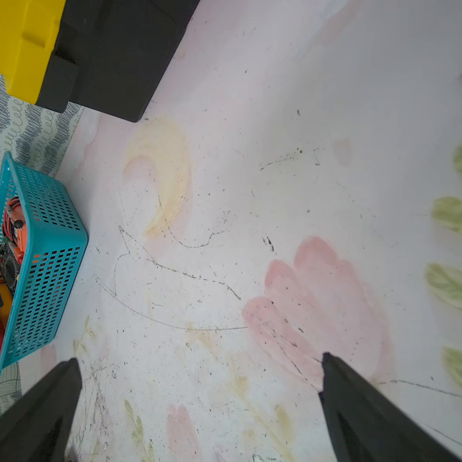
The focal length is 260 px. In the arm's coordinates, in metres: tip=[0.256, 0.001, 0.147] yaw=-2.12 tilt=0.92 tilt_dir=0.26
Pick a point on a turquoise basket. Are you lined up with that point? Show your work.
Turquoise basket: pixel (57, 235)
Going straight down, the gripper lands at: (323, 317)
Gap right in the picture ≈ -0.379 m
Gap up in the picture ≈ 0.074 m
Picture right, in the arm's axes = (cos(yaw), sin(yaw)) = (cos(-2.12), sin(-2.12)) = (-0.522, -0.853)
Picture up, in the arm's axes = (-sin(yaw), cos(yaw)) = (0.853, -0.522)
Move = gap right × picture right + gap up × picture up = -0.379 × (-0.522, -0.853) + 0.074 × (0.853, -0.522) = (0.261, 0.285) m
Target = tip + move = (0.256, 0.001) + (0.261, 0.285) = (0.517, 0.286) m
Distance to move = √(0.261² + 0.285²) = 0.386 m
Lined up (within 0.02 m)? 0.386 ≥ 0.02, so no
